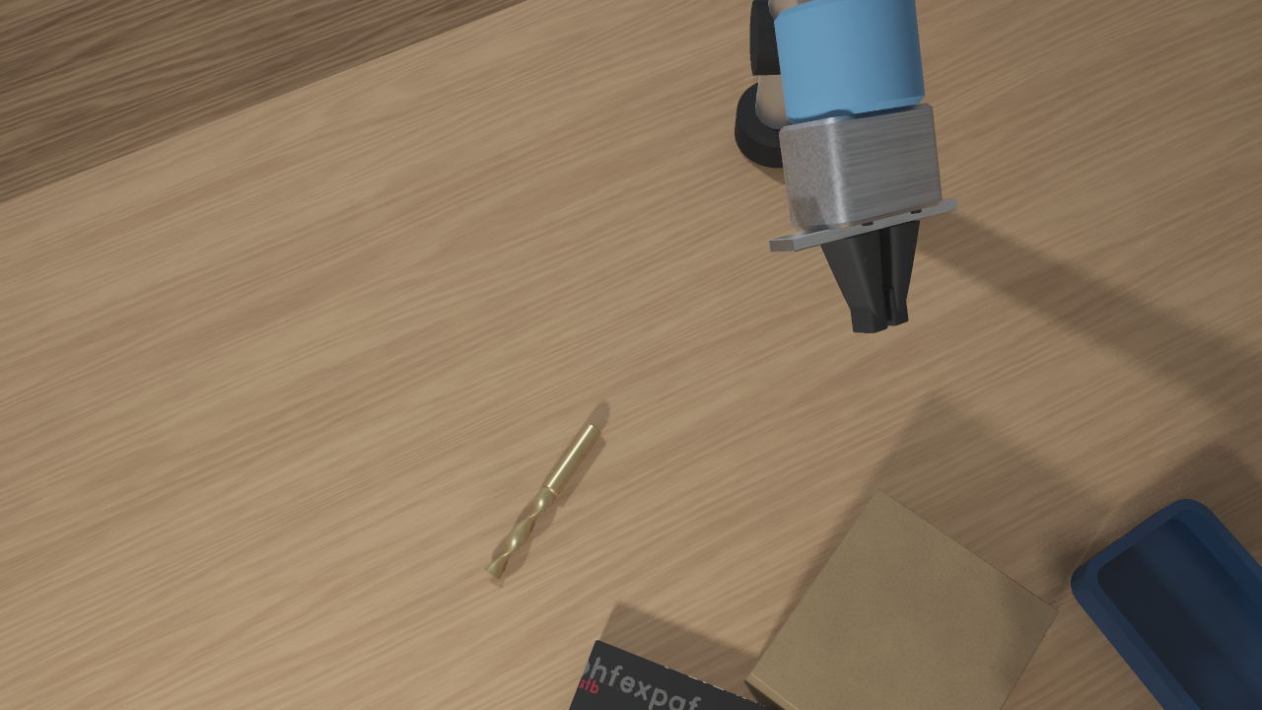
<question>Judging from the image, how far is the box at 903,624 from the point at 983,615?
A) 49mm B) 23mm</question>
<answer>A)</answer>
<question>For this image, determine the depth of the box at 903,624.
A) 315mm B) 87mm C) 600mm D) 166mm</question>
<answer>C)</answer>
<question>Find the distance between the point at 778,188 and the camera.
A) 787mm B) 434mm</question>
<answer>A)</answer>
<question>what's the real distance the point at 778,188 to the point at 966,656
A) 62mm B) 114mm C) 207mm D) 378mm</question>
<answer>D)</answer>
<question>How far away does the point at 966,656 sit from the point where this was shot?
A) 1124mm B) 591mm</question>
<answer>B)</answer>
<question>I need to know: is the point at 1168,135 nearer the camera than the point at 983,615 is?
A) No B) Yes</question>
<answer>A)</answer>
<question>What depth does the camera see the point at 953,674 at?
A) 587mm B) 1024mm</question>
<answer>A)</answer>
